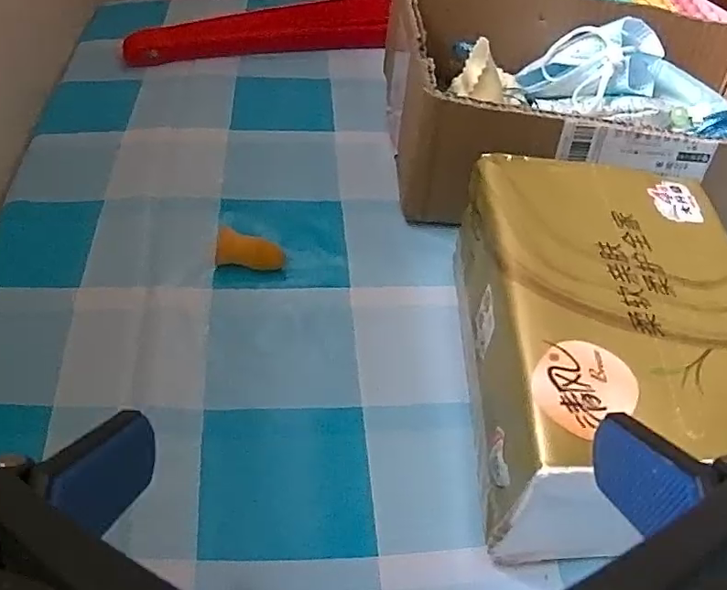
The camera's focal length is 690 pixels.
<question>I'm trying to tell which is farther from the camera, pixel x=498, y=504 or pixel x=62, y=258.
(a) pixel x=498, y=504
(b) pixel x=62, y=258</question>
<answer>(b)</answer>
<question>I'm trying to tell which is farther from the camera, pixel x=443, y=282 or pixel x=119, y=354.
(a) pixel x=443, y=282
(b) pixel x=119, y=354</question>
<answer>(a)</answer>
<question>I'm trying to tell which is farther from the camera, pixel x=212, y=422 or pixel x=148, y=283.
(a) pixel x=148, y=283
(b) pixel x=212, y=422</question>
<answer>(a)</answer>
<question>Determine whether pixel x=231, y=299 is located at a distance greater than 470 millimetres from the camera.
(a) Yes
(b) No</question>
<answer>(b)</answer>
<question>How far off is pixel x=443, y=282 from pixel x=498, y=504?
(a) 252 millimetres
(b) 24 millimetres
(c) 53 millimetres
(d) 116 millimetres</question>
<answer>(d)</answer>
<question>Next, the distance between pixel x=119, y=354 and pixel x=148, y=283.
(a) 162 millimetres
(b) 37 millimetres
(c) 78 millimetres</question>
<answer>(b)</answer>
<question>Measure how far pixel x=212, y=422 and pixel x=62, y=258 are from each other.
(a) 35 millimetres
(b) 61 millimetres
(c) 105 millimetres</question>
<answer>(c)</answer>
